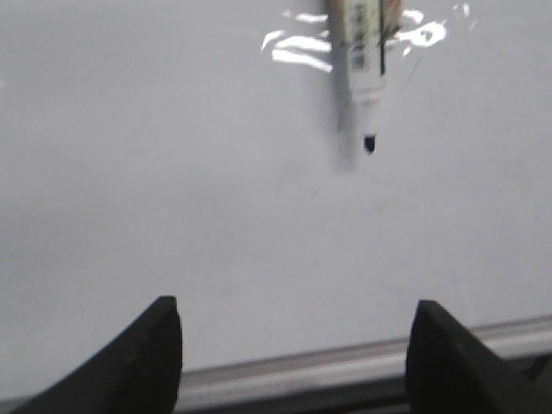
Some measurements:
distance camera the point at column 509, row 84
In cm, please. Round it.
Roughly 23 cm
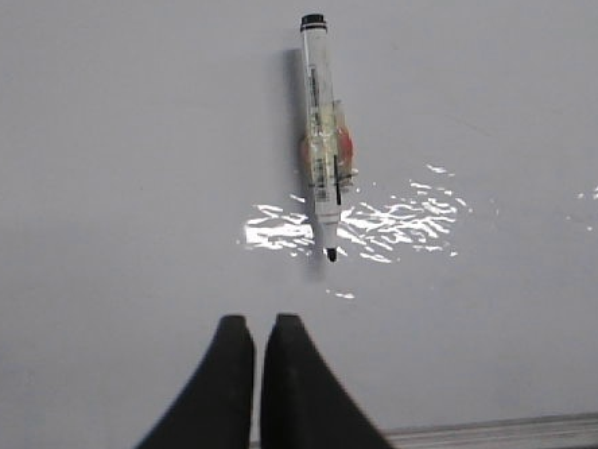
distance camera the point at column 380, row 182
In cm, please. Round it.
Roughly 38 cm
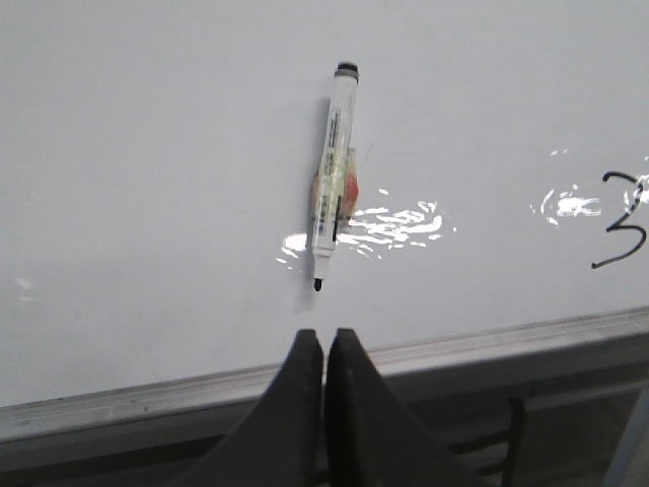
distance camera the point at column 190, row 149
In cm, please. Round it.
Roughly 31 cm
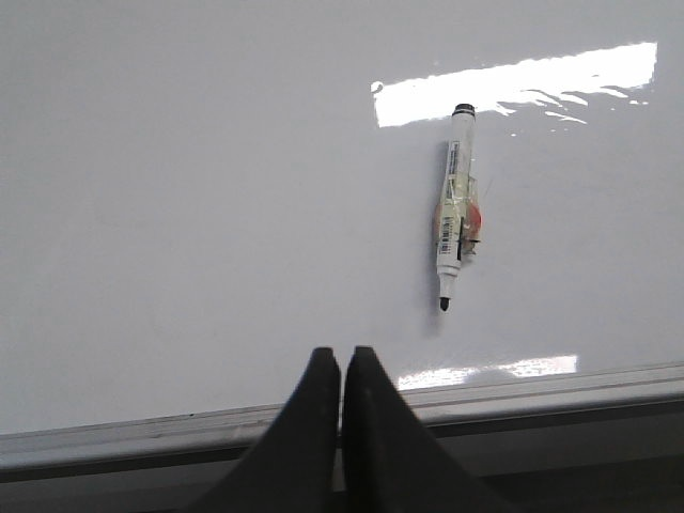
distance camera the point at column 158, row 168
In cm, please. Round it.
Roughly 36 cm
